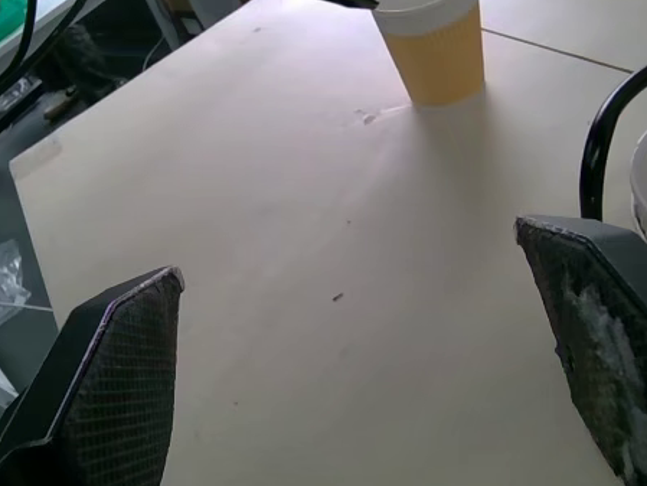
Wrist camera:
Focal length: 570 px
What depth does the camera see the point at 242,136 at? Measure in mm. Reply in plain English.
=> Roughly 468 mm from the viewpoint.
Tell me how far into the scene the point at 608,281 sits, measured from the camera. Measure in mm. Reply in plain English.
=> Around 71 mm.
Quick one: depth of the point at 434,211? Measure in mm. Reply in plain English.
=> Close to 327 mm.
